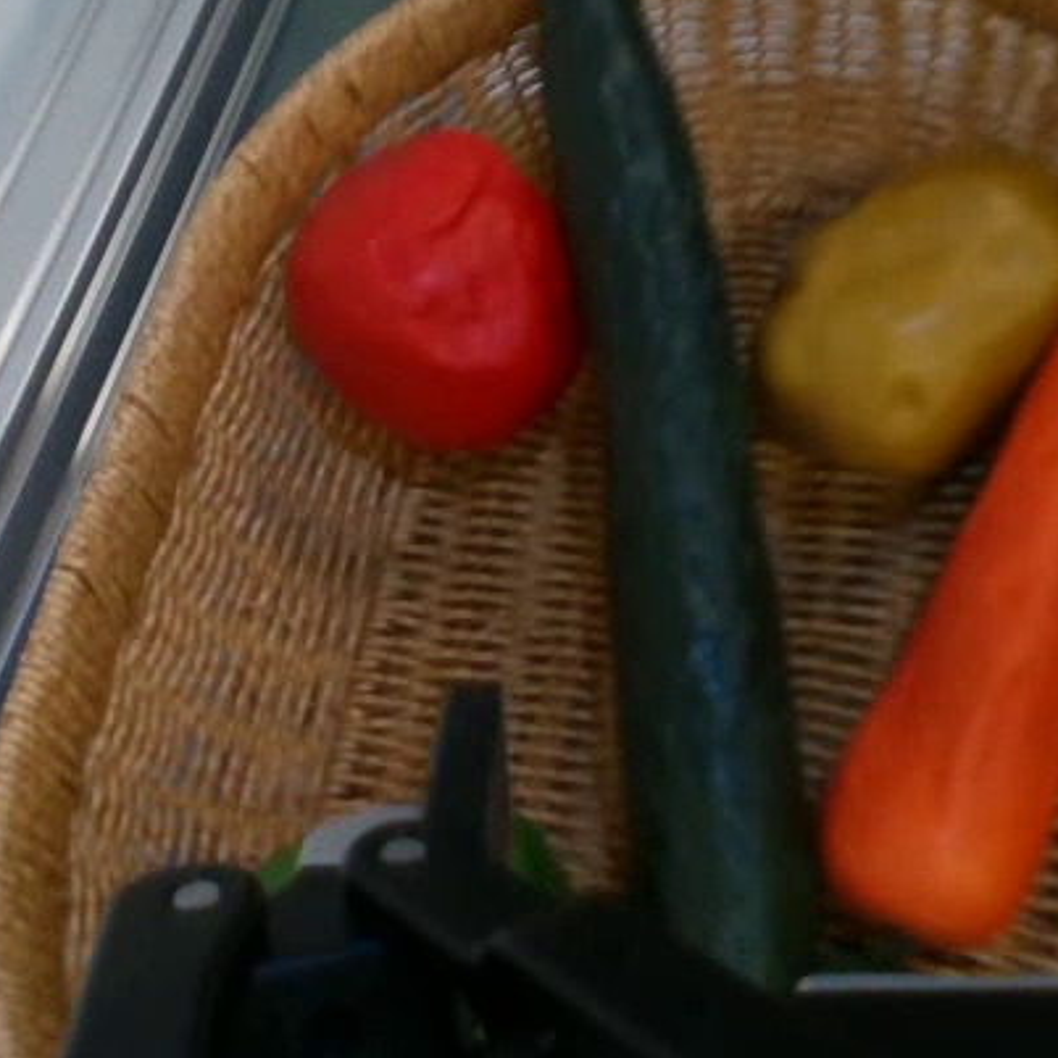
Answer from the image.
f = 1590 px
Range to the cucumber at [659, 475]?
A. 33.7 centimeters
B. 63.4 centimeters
A
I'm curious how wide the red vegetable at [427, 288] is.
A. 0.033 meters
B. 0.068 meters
B
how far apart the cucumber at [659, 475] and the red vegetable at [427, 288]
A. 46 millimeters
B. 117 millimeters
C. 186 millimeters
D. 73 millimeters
D
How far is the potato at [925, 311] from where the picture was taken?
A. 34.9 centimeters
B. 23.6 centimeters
A
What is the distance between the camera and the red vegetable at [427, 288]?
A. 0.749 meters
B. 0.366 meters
B
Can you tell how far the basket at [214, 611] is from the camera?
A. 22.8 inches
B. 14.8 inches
B
